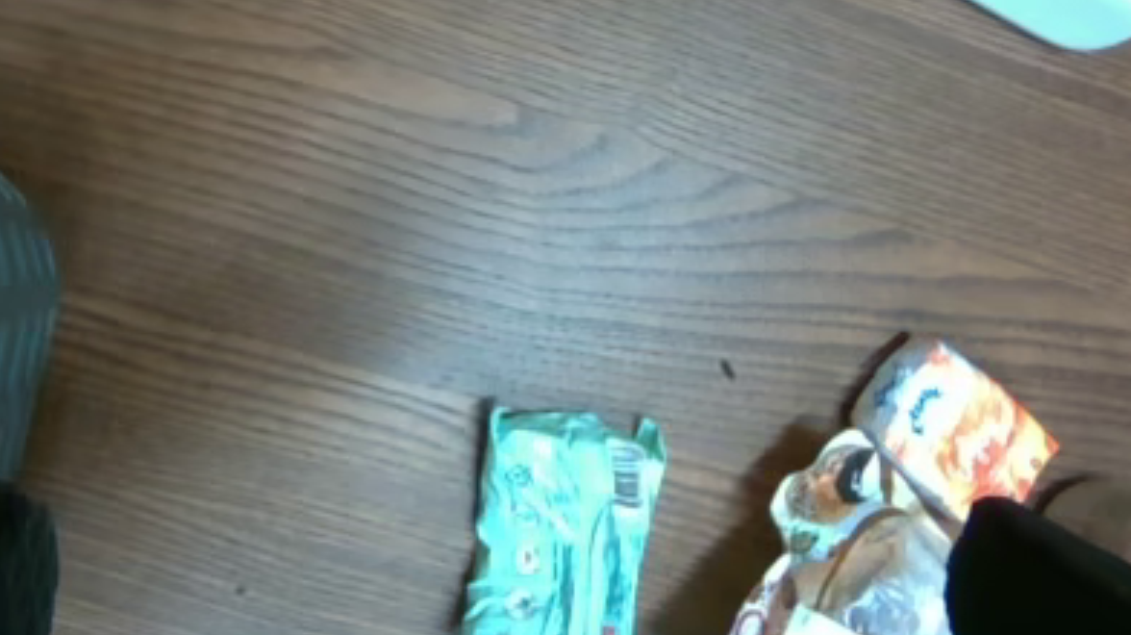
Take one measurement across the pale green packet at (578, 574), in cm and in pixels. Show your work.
True span ≈ 6.3 cm
Edge pixels: (478, 562), (638, 582)
Span in the image = √((638 − 478)² + (582 − 562)²) = 161 px
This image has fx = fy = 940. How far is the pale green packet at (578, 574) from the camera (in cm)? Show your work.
Depth = focal length × true span ÷ span in the image = 940 × 6.3 ÷ 161 = 36.8 cm
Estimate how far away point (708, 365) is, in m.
0.405
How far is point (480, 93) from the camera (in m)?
0.394
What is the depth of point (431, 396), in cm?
38.6
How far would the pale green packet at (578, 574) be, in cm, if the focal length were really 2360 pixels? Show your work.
Depth = focal length × true span ÷ span in the image = 2360 × 6.3 ÷ 161 = 92.3 cm
